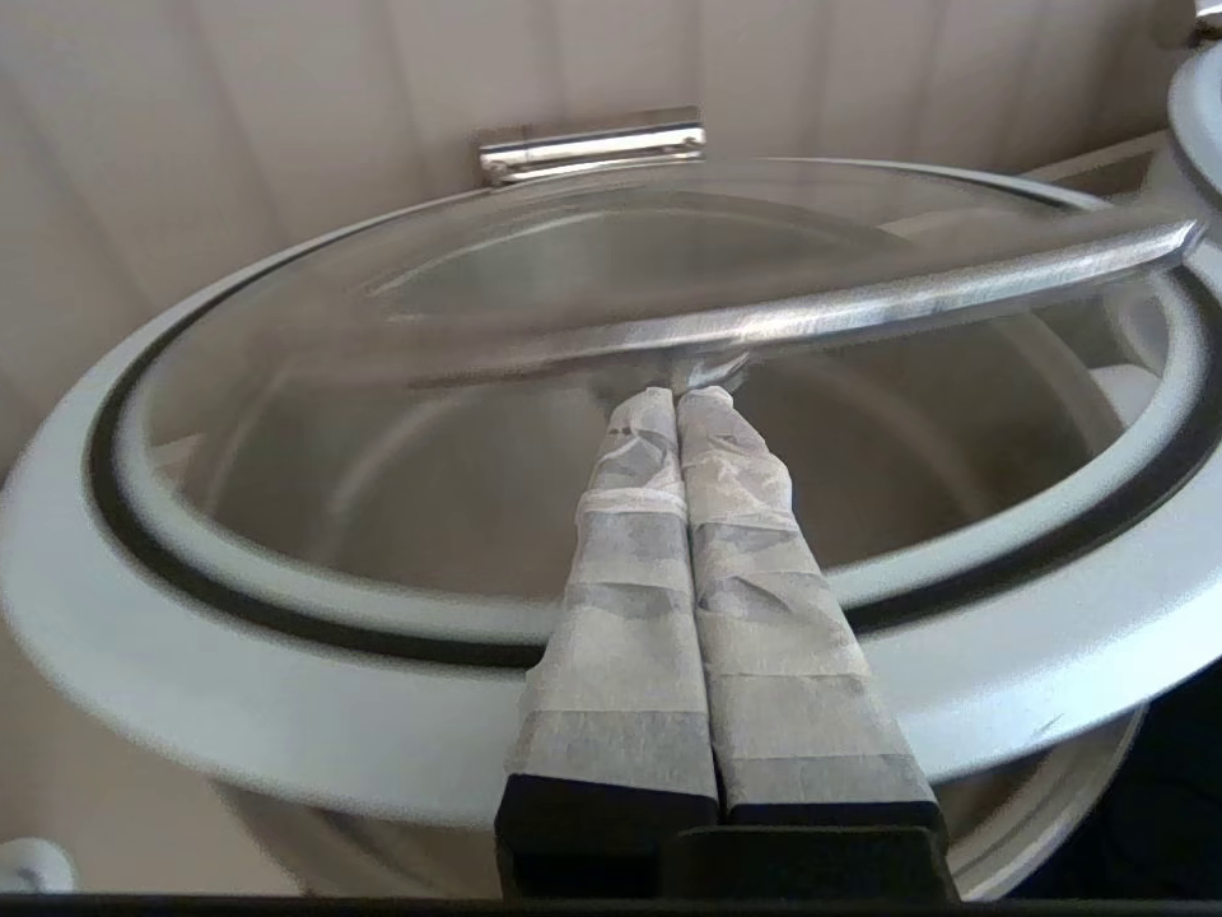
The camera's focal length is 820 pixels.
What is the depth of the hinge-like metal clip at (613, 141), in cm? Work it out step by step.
Physical size ≈ 12.7 cm
Edges: (478, 159), (703, 130)
Size in the image = √((703 − 478)² + (159 − 130)²) = 227 px
Distance = focal length × physical size / size in the image = 820 × 12.7 / 227 = 45.9 cm
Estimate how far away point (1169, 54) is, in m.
0.59
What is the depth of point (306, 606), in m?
0.14
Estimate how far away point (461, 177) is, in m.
0.44
